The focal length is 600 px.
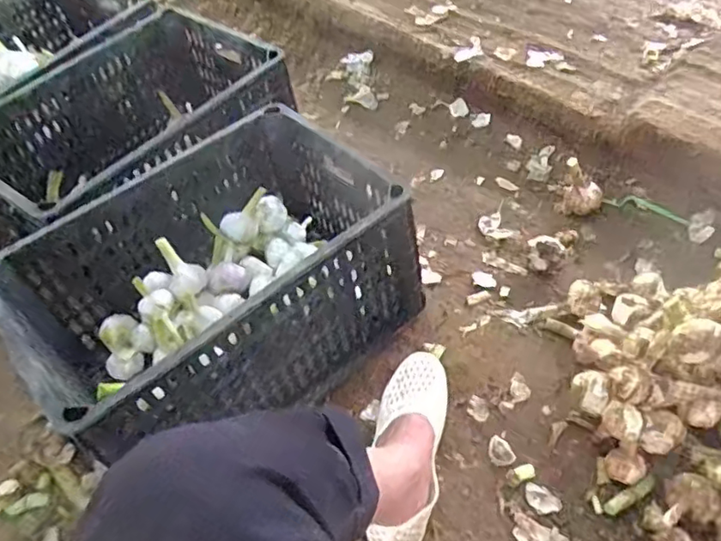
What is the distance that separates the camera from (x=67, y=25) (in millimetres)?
1280

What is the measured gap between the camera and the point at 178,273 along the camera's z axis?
0.830 m

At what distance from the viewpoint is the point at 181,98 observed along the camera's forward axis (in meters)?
1.192

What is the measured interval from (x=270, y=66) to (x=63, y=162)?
1.337ft

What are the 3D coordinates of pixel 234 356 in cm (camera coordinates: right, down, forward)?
(-13.5, 9.3, 65.2)

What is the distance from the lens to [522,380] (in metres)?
0.770

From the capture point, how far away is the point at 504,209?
0.966 meters

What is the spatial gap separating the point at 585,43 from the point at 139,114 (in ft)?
2.710

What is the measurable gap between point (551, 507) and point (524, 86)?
2.205 ft

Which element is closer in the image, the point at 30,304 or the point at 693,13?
the point at 30,304

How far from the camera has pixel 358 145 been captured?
1.089 m

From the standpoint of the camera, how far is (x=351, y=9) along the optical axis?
3.985 feet

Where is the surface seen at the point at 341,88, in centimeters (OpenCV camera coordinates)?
(-3.9, -37.2, 122.0)

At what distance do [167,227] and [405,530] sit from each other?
0.531 metres

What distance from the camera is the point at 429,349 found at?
0.806 metres

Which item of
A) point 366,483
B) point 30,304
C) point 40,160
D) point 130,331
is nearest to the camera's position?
point 366,483

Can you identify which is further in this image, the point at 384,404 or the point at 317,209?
the point at 317,209

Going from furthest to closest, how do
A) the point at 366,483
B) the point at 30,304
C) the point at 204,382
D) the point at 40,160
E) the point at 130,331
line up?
1. the point at 40,160
2. the point at 130,331
3. the point at 30,304
4. the point at 204,382
5. the point at 366,483

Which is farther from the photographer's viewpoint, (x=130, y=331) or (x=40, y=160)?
(x=40, y=160)

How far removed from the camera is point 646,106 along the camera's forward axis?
915 mm

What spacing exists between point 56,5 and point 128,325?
79.2 centimetres

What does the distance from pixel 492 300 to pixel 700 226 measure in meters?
0.334

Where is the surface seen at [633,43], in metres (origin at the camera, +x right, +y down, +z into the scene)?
(0.483, -0.401, 1.029)
